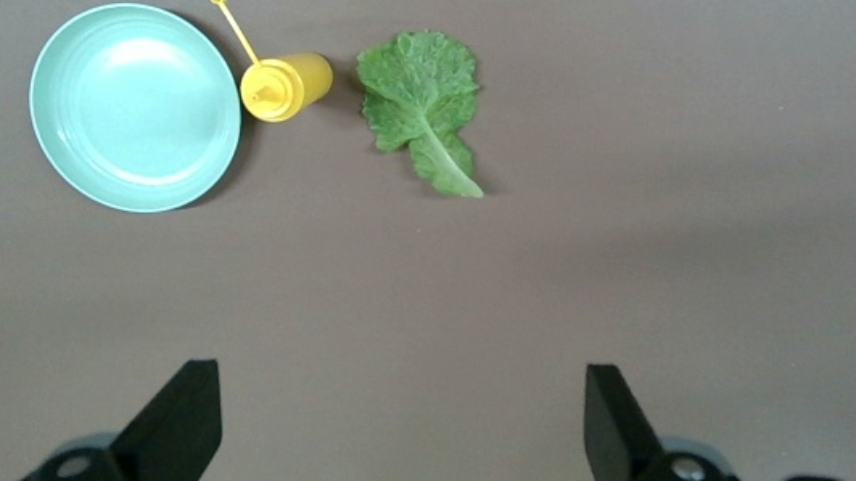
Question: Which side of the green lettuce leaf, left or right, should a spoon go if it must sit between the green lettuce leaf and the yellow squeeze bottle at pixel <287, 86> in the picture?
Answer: left

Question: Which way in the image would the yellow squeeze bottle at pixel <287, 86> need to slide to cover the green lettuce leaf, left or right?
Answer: right

